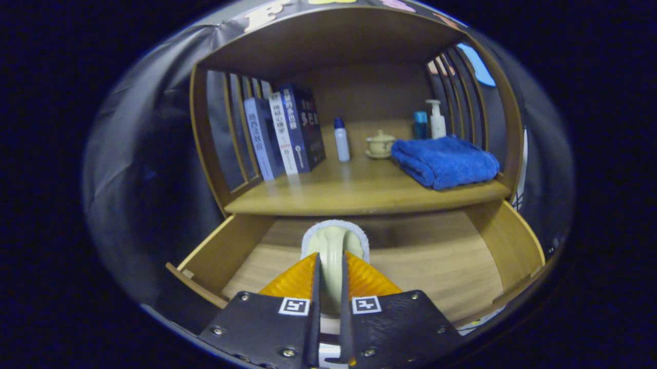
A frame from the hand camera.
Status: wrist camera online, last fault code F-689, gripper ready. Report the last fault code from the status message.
F-689

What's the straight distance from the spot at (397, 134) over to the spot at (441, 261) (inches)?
17.1 inches

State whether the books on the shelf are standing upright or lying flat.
standing upright

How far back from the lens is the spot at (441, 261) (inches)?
8.5 inches

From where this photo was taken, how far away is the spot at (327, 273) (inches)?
4.6 inches

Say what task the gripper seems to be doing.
handling a pale object near the shelf

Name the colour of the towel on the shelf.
The towel is blue.

